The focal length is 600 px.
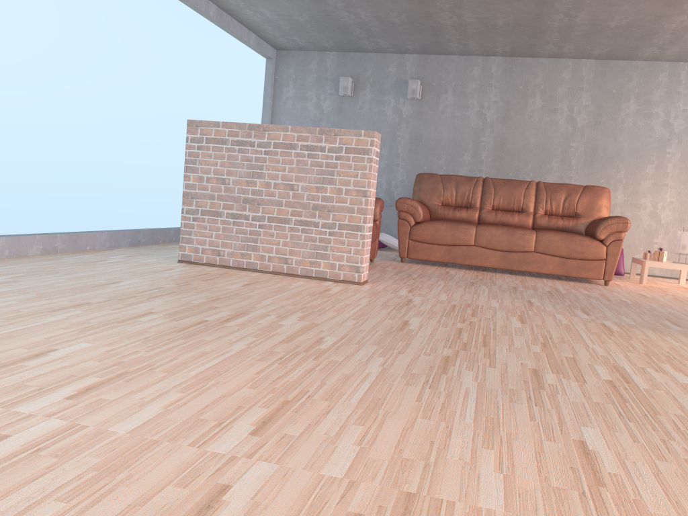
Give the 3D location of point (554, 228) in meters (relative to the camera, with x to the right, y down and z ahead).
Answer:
(2.17, -0.31, 6.14)

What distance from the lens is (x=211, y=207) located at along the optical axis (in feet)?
14.3

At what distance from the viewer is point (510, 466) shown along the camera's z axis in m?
1.38

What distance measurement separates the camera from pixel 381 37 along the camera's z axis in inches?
271

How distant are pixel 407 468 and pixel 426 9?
5329mm

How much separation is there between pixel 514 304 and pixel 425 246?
2065 millimetres

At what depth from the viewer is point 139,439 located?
4.42 feet

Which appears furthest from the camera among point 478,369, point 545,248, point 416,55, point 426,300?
point 416,55

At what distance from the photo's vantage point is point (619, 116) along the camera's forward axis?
6978 mm

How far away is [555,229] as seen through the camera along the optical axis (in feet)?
20.2

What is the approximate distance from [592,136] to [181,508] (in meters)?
7.07

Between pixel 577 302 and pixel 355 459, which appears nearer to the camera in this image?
pixel 355 459

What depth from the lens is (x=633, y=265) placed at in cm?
647

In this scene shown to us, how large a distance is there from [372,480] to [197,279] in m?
2.70

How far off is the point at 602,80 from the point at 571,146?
82 centimetres

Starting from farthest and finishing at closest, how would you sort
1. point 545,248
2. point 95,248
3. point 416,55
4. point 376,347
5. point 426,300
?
point 416,55 → point 545,248 → point 95,248 → point 426,300 → point 376,347

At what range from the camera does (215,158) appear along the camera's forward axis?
4.33 metres

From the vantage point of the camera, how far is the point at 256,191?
4268 millimetres

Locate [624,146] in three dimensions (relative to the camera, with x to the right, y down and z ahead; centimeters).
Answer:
(329, -131, 699)

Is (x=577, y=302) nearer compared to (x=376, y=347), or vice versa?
(x=376, y=347)

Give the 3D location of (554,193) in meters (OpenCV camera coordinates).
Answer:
(2.22, -0.67, 6.27)

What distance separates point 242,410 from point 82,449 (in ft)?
1.38

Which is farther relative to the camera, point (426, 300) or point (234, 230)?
point (234, 230)
